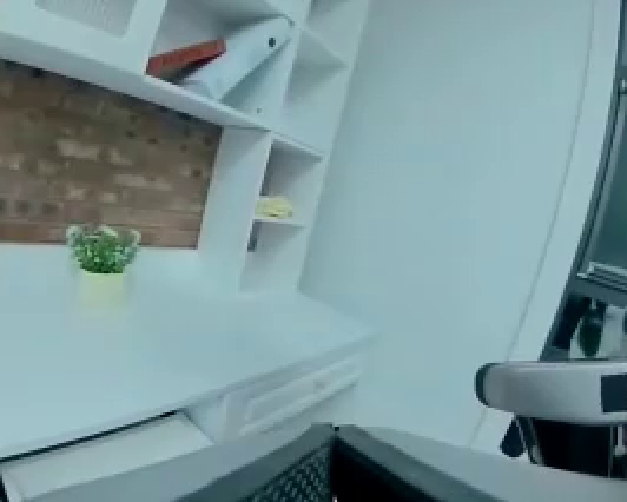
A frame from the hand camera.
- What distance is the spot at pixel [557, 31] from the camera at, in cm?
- 101.8 cm
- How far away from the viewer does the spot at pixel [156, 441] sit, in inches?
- 22.7 in
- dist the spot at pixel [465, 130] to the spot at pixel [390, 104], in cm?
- 33.6 cm
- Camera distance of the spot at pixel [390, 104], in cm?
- 137.9 cm
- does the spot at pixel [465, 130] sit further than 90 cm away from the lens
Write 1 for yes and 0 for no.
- 1
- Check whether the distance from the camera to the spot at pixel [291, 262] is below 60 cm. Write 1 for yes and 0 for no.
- 0
